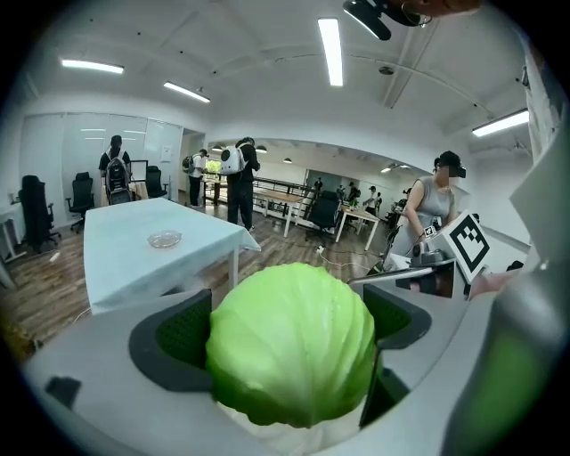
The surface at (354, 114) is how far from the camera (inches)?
I'd estimate 97.7 inches.
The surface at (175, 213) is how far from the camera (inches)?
I'd estimate 34.5 inches.
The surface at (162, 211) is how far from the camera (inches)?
I'd estimate 33.5 inches.
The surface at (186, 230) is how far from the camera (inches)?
I'd estimate 26.7 inches.
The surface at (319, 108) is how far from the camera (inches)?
I'd estimate 106.0 inches.
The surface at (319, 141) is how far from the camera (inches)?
I'd estimate 118.2 inches.
